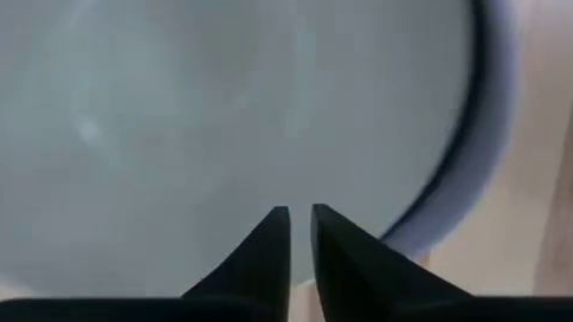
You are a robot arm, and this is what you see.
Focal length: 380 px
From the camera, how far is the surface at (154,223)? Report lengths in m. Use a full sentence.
The surface at (154,223) has a depth from the camera of 0.197 metres.

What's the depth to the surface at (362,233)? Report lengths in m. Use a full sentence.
In this image, the depth of the surface at (362,233) is roughly 0.086 metres.

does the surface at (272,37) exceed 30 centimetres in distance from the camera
No.

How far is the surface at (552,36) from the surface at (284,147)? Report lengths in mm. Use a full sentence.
The surface at (552,36) and the surface at (284,147) are 178 millimetres apart.

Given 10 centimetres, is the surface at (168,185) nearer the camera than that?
No.

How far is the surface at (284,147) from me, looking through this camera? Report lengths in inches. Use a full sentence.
The surface at (284,147) has a depth from the camera of 8.2 inches.

